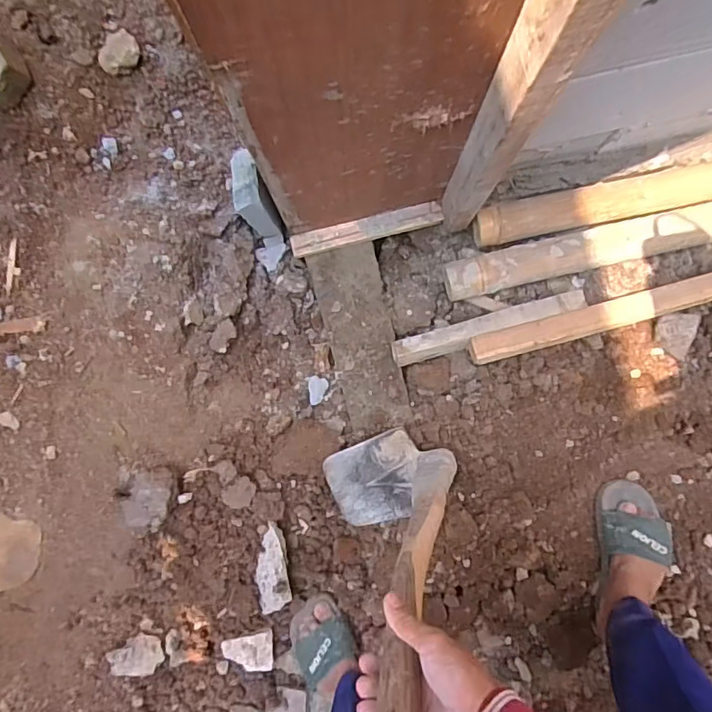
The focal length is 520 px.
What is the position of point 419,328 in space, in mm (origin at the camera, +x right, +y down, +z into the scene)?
(123, -54, 1014)

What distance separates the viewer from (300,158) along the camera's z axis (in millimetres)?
657

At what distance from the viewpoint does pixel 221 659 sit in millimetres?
974

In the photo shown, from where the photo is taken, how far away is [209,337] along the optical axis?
35.89 inches

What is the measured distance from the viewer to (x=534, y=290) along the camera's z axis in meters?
1.00

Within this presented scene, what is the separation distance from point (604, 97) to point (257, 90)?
53.2cm

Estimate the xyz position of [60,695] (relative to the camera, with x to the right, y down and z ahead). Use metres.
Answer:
(-0.562, 0.646, 0.994)

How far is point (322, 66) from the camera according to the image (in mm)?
474

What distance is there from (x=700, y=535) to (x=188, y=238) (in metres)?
1.05

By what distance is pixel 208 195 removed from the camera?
879mm

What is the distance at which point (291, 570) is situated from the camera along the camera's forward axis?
95.4 centimetres

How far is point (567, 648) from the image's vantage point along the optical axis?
36.28 inches

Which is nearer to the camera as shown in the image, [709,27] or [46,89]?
[709,27]

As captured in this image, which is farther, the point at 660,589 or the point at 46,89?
the point at 660,589

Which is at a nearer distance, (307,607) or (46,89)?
(46,89)

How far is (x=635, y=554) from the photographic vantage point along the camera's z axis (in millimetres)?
901

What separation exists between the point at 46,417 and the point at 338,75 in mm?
737

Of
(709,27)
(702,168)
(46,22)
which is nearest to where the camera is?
(709,27)

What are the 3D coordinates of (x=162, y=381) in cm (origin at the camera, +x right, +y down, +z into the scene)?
(-32.7, 4.3, 88.6)

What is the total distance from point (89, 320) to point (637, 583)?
1.03 metres

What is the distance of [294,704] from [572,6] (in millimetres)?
1118

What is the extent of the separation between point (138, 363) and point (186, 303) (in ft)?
0.42

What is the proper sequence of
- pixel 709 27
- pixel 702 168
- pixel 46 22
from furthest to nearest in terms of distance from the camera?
pixel 702 168, pixel 46 22, pixel 709 27
